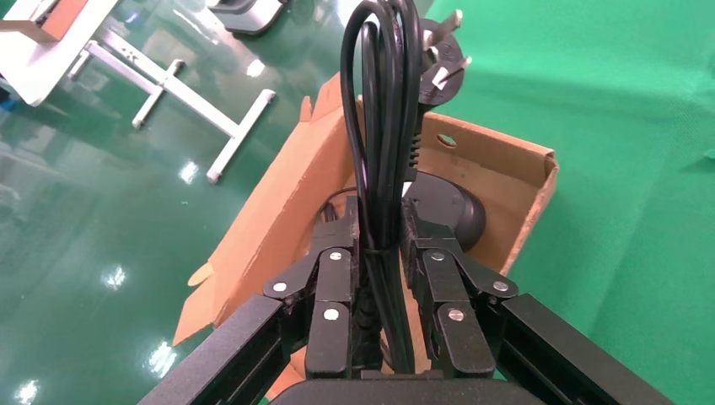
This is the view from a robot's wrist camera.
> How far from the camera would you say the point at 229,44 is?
Roughly 2.089 meters.
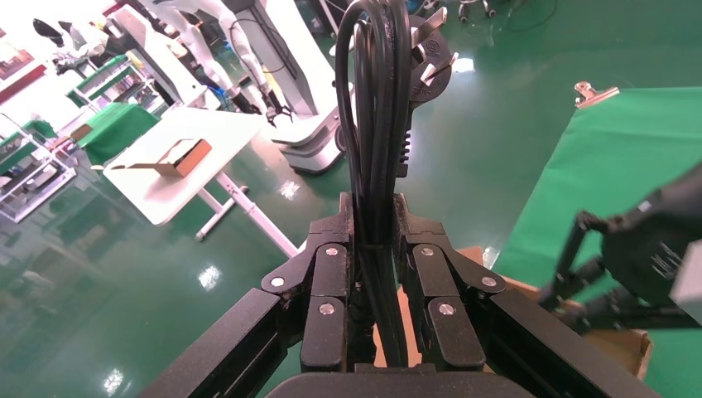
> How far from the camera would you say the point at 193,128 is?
Roughly 1.802 meters.
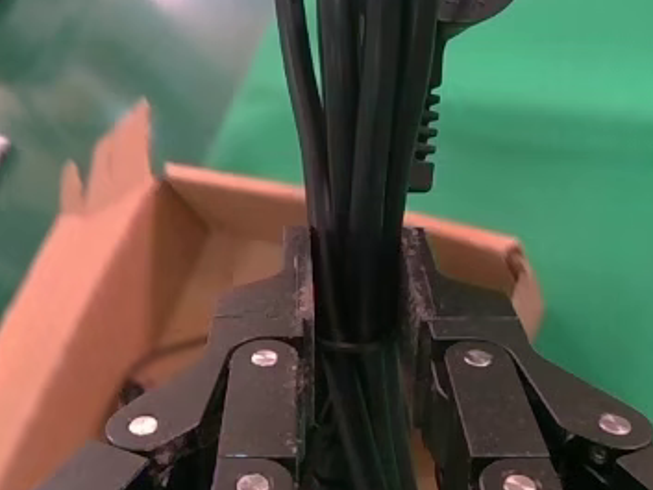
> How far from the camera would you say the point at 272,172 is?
Roughly 0.411 meters.
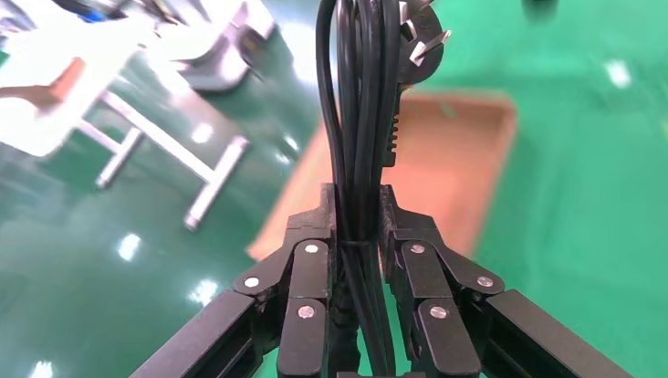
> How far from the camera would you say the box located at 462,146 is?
Roughly 0.517 meters.
